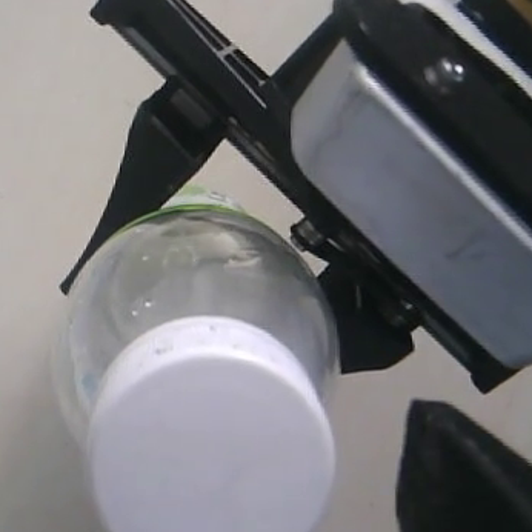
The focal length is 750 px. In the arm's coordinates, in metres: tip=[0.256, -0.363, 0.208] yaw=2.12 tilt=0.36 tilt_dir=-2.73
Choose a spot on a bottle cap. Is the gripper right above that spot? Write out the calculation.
Bottle cap: pixel (212, 448)
Where the gripper would land: (190, 453)
Error right in the image ≈ 0.002 m
Error up in the image ≈ 0.005 m
Image right, in the arm's axes = (cos(yaw), sin(yaw)) = (cos(2.12), sin(2.12)) = (-0.522, 0.853)
Image up, in the arm's axes = (-sin(yaw), cos(yaw)) = (-0.853, -0.522)
Move = error right × image right + error up × image up = 0.002 × (-0.522, 0.853) + 0.005 × (-0.853, -0.522) = (-0.005, -0.001) m
New position = tip + move = (0.256, -0.363) + (-0.005, -0.001) = (0.251, -0.364) m
Distance to move = √((-0.005)² + (-0.001)²) = 0.005 m
Lined up (within 0.02 m)? 0.005 < 0.02, so yes
